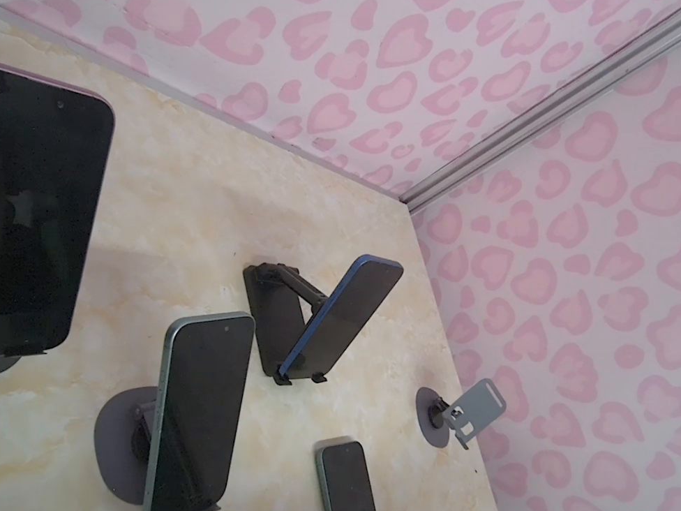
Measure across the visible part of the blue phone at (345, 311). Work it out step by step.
Physical size ≈ 14.7 cm
Opposite edges: (294, 379), (385, 259)
Size in pixels = sqrt((385 - 294)^2 + (379 - 259)^2) = 151 px
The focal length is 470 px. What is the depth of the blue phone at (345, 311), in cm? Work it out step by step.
Distance = focal length * physical size / size in pixels = 470 * 14.7 / 151 = 45.8 cm
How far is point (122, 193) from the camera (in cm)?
42.4
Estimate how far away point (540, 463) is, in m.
0.764
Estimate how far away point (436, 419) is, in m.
0.681
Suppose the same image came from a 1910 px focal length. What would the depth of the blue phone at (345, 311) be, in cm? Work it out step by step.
Distance = focal length * physical size / size in pixels = 1910 * 14.7 / 151 = 185.9 cm
